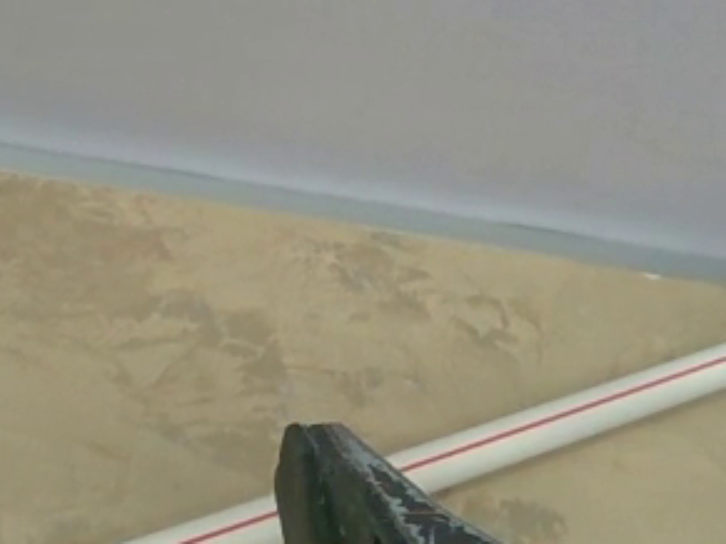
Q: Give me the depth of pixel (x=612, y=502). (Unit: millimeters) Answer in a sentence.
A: In camera coordinates, pixel (x=612, y=502) has a depth of 619 mm.
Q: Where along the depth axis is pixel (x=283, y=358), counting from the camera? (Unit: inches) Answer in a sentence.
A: From where the picture was taken, pixel (x=283, y=358) is about 23.6 in away.
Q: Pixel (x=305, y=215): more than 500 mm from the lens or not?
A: yes
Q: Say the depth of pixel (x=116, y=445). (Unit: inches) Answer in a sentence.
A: Pixel (x=116, y=445) lies at roughly 21.1 in from the camera.
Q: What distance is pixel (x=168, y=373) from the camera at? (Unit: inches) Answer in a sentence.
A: Relative to the camera, pixel (x=168, y=373) sits at a depth of 22.4 in.
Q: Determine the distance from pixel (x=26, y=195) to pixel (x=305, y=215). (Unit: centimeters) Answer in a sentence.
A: A string stretched from pixel (x=26, y=195) to pixel (x=305, y=215) would measure 17.1 cm.
